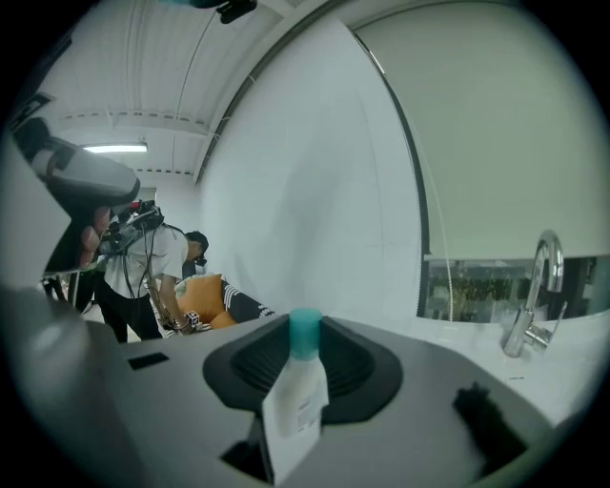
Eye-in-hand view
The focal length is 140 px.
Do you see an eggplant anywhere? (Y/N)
N.

The point at 231,251 to the teal cap near 305,335, how far? If it isn't there, say 'not visible'.
About 126.4 cm.

Let me know the depth of the point at 183,200.
Around 259.0 cm.

